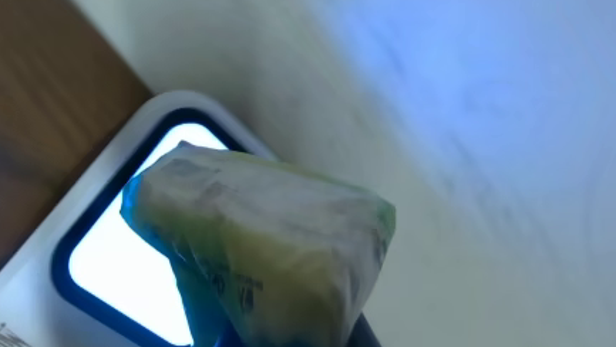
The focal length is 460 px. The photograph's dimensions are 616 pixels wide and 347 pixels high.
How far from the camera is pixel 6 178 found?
0.20 meters

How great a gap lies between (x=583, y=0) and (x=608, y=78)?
0.03 metres

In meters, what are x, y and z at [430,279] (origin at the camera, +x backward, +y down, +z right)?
(-0.283, 0.064, 0.073)

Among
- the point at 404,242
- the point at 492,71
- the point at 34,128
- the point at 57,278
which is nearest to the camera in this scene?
the point at 57,278

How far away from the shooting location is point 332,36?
0.667 feet

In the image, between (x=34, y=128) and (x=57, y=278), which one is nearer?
(x=57, y=278)

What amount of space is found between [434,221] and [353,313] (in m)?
0.18

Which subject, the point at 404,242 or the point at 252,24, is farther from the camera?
the point at 404,242

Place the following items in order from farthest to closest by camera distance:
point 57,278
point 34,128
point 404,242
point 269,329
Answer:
1. point 404,242
2. point 34,128
3. point 57,278
4. point 269,329

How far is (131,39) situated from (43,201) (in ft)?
0.32

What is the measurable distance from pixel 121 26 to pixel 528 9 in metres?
0.20

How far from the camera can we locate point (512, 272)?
0.25m

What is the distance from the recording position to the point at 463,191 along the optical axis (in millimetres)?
231

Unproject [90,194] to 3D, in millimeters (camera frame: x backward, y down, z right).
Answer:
(-154, 7, -75)

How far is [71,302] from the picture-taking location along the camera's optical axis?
15.1cm

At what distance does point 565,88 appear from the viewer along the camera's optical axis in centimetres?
18.2

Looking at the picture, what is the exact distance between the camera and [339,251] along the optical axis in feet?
0.25

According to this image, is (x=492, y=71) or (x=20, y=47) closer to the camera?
(x=492, y=71)

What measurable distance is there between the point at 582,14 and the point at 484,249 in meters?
0.13

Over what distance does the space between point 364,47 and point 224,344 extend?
0.515 feet

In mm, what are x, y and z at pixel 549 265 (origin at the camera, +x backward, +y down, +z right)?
(-241, 46, 122)

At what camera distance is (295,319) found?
0.243 ft

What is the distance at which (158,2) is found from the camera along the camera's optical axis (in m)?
0.23
